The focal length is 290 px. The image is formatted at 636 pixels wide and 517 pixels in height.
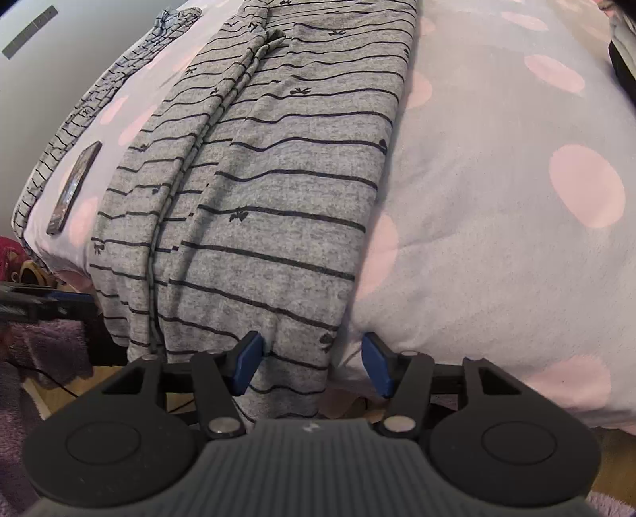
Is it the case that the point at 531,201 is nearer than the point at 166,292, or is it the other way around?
the point at 531,201

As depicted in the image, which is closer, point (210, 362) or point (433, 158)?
point (210, 362)

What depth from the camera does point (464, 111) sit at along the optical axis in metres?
0.176

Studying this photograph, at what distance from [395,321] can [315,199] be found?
0.087 metres

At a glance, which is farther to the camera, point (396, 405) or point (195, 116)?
point (195, 116)

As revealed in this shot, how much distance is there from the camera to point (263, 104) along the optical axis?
0.223 meters

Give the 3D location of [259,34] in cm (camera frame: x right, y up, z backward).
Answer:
(-6.1, 27.6, -26.9)

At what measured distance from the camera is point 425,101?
18.6 centimetres

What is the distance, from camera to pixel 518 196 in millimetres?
144

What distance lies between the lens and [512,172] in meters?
0.151

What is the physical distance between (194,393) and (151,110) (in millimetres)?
418

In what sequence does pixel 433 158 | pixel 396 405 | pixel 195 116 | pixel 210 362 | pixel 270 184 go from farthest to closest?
pixel 195 116 > pixel 270 184 > pixel 433 158 > pixel 210 362 > pixel 396 405

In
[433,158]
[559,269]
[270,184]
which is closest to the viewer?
[559,269]

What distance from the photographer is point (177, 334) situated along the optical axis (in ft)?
0.628

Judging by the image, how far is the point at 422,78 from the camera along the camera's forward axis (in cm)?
19.8

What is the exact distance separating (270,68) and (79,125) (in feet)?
1.659

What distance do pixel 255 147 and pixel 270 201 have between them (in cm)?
5.6

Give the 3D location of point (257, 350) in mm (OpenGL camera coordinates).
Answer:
(-23, -35, -125)

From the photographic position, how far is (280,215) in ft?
0.608

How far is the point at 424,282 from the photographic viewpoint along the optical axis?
0.148m

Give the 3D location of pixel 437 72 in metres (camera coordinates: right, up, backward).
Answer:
(0.107, 0.167, -0.199)

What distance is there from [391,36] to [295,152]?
171 millimetres

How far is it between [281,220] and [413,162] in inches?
3.57
